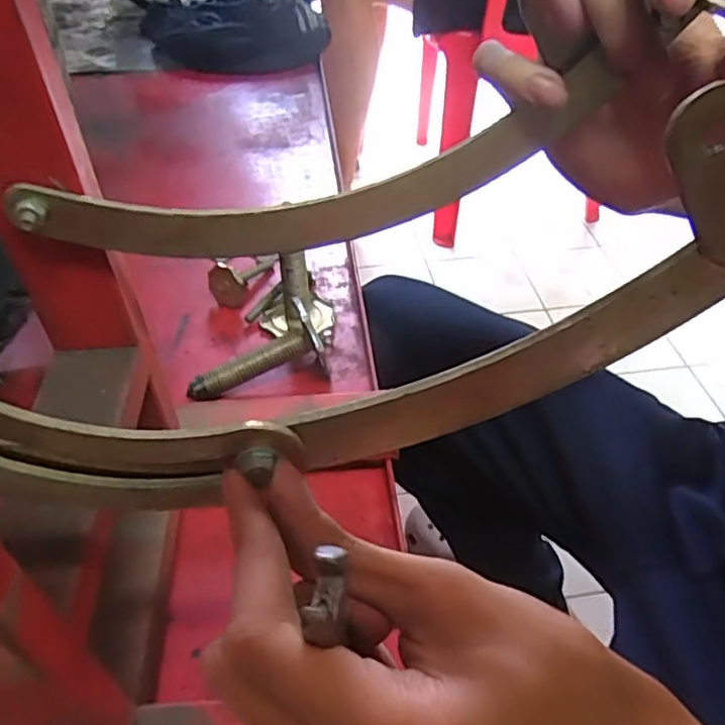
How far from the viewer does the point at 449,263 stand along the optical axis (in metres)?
1.464

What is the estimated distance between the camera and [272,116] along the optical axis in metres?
0.793

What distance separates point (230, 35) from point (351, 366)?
2.128 feet

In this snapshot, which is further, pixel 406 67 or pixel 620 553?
pixel 406 67

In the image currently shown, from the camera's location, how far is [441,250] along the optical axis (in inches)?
59.34

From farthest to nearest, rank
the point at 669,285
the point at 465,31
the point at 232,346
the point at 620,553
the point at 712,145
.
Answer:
1. the point at 465,31
2. the point at 232,346
3. the point at 620,553
4. the point at 669,285
5. the point at 712,145

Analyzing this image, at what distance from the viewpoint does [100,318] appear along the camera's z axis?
298 millimetres

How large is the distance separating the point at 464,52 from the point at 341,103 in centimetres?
26.5

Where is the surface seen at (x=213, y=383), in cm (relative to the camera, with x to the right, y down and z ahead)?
(-9.8, 1.6, 43.0)

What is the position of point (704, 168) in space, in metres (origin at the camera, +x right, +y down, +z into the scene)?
(0.070, -0.039, 0.133)

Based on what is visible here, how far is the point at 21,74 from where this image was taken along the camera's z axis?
23.4 cm

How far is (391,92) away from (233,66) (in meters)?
0.984

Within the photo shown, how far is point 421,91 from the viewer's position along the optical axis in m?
1.831

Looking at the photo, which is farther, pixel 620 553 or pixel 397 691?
pixel 620 553

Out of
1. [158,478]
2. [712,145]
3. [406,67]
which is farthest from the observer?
[406,67]

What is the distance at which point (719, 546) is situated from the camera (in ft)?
1.345

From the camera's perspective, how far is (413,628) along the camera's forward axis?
162mm

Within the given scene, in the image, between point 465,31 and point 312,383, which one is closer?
point 312,383

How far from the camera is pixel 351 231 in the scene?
10.42 inches

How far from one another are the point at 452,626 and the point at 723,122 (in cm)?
12.8

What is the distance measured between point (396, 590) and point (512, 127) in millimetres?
176

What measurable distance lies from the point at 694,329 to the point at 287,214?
3.721ft

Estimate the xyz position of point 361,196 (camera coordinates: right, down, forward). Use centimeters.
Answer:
(0.0, -6.4, 25.8)
